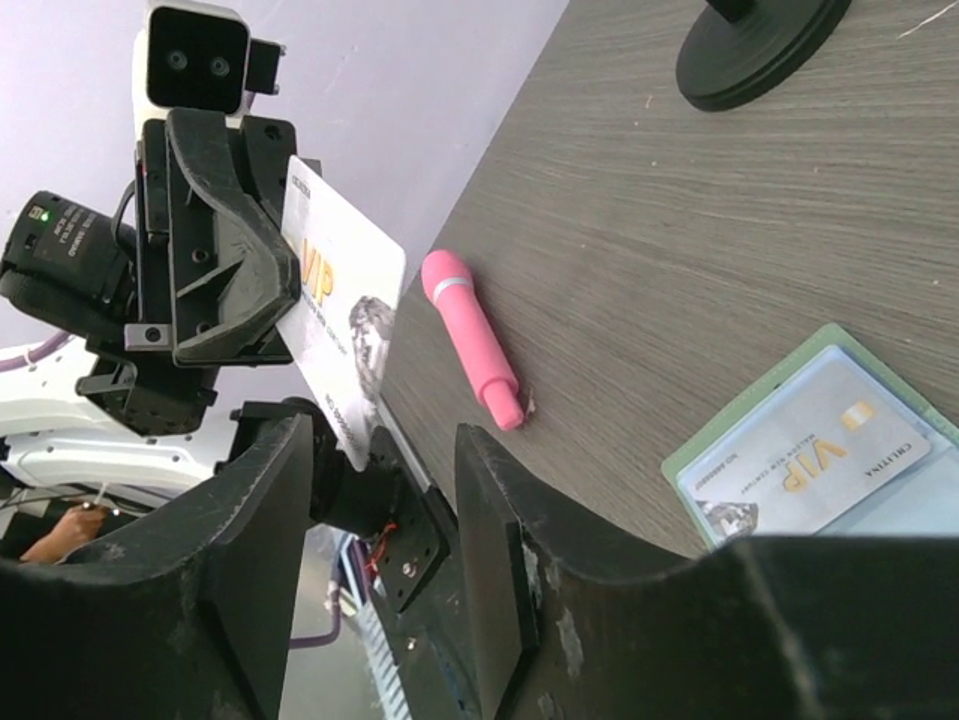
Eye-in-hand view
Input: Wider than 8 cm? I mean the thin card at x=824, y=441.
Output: Nope
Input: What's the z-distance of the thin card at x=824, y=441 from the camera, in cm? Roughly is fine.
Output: Approximately 26 cm
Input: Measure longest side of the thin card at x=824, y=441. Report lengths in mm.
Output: Approximately 88 mm
